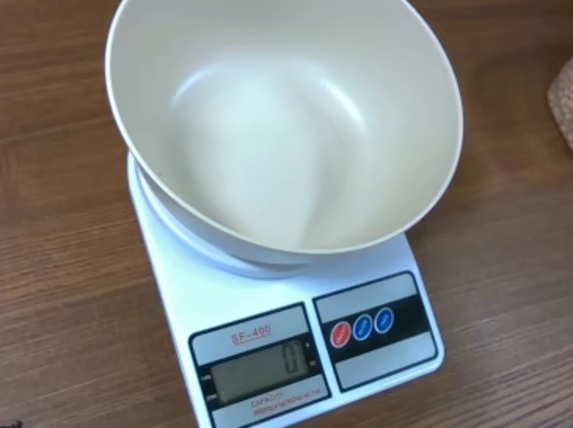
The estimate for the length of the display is 4.9 cm.
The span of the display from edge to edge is 2.0 cm.
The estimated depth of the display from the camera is 27.4 cm.
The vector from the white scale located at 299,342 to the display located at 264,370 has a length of 2.5 cm.
